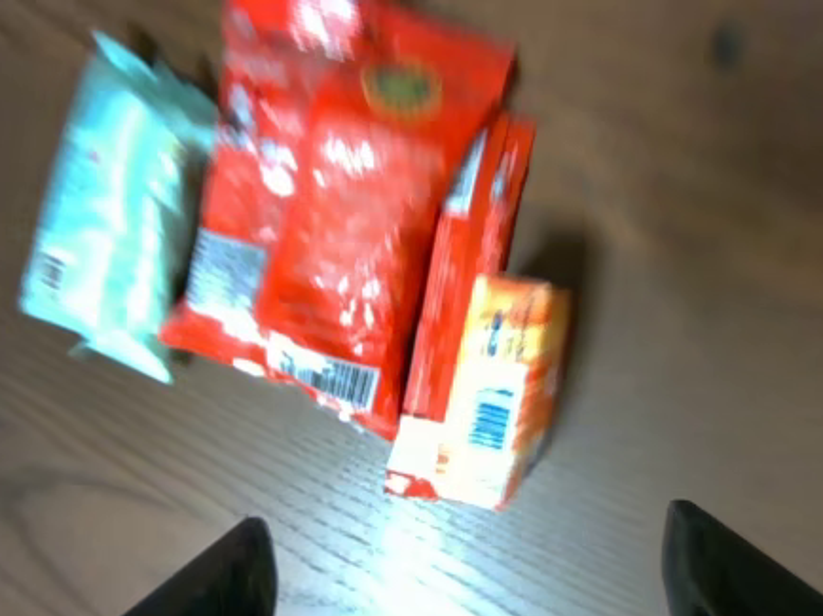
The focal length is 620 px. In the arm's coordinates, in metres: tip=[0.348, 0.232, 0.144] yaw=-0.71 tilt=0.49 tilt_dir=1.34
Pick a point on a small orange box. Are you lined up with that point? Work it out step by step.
Small orange box: at (463, 455)
Where the gripper would land: (534, 446)
Error right in the image ≈ -0.022 m
Error up in the image ≈ -0.003 m
Image right, in the arm's axes = (cos(yaw), sin(yaw)) = (cos(-0.71), sin(-0.71)) = (0.758, -0.652)
Image up, in the arm's axes = (-sin(yaw), cos(yaw)) = (0.652, 0.758)
Move = error right * image right + error up * image up = -0.022 * (0.758, -0.652) + (-0.003) * (0.652, 0.758) = (-0.019, 0.012) m
New position = tip + move = (0.348, 0.232) + (-0.019, 0.012) = (0.329, 0.244) m
Distance to move = sqrt((-0.019)^2 + 0.012^2) = 0.022 m
Lined up (within 0.02 m)? 0.022 >= 0.02, so no
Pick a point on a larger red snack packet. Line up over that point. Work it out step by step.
Larger red snack packet: at (395, 120)
Where the gripper would land: (534, 446)
Error right in the image ≈ -0.052 m
Error up in the image ≈ 0.112 m
Image right, in the arm's axes = (cos(yaw), sin(yaw)) = (cos(-0.71), sin(-0.71)) = (0.758, -0.652)
Image up, in the arm's axes = (-sin(yaw), cos(yaw)) = (0.652, 0.758)
Move = error right * image right + error up * image up = -0.052 * (0.758, -0.652) + 0.112 * (0.652, 0.758) = (0.034, 0.119) m
New position = tip + move = (0.348, 0.232) + (0.034, 0.119) = (0.382, 0.351) m
Distance to move = sqrt(0.034^2 + 0.119^2) = 0.124 m
Lined up already (within 0.02 m)? 0.124 >= 0.02, so no
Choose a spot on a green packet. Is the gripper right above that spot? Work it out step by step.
Green packet: at (116, 217)
Where the gripper would land: (534, 446)
Error right in the image ≈ -0.176 m
Error up in the image ≈ 0.083 m
Image right, in the arm's axes = (cos(yaw), sin(yaw)) = (cos(-0.71), sin(-0.71)) = (0.758, -0.652)
Image up, in the arm's axes = (-sin(yaw), cos(yaw)) = (0.652, 0.758)
Move = error right * image right + error up * image up = -0.176 * (0.758, -0.652) + 0.083 * (0.652, 0.758) = (-0.079, 0.178) m
New position = tip + move = (0.348, 0.232) + (-0.079, 0.178) = (0.269, 0.410) m
Distance to move = sqrt((-0.079)^2 + 0.178^2) = 0.195 m
Lined up (within 0.02 m)? 0.195 >= 0.02, so no
